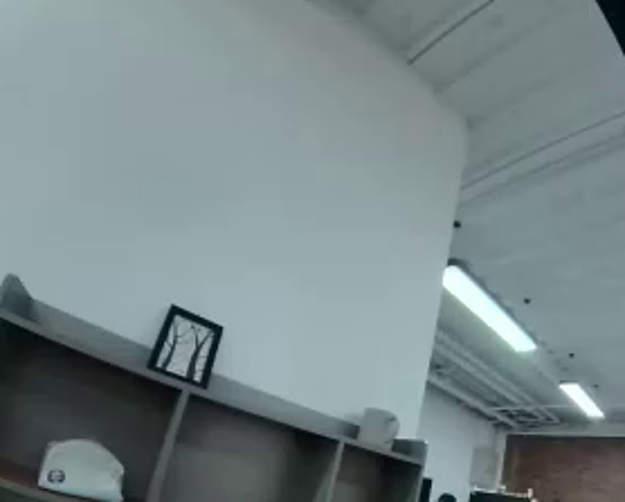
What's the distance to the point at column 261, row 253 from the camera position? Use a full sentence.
The camera's distance to the point at column 261, row 253 comes out to 0.82 m.

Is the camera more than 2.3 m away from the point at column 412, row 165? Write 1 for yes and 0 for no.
0

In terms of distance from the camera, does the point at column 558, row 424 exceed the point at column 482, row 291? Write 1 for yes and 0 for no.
1

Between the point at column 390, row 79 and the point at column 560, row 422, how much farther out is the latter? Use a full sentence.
With the point at column 390, row 79 set to zero depth, the point at column 560, row 422 sits at 1.92 m.

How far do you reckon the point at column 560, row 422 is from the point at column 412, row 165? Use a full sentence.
The straight-line distance between the point at column 560, row 422 and the point at column 412, row 165 is 4.35 m.

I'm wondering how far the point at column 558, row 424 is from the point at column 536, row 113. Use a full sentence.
The real-world distance between the point at column 536, row 113 and the point at column 558, row 424 is approximately 4.19 m.

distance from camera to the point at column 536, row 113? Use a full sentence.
The depth at the point at column 536, row 113 is 1.52 m.

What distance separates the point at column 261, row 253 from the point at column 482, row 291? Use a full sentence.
From the point at column 261, row 253 to the point at column 482, row 291 it is 1.58 m.

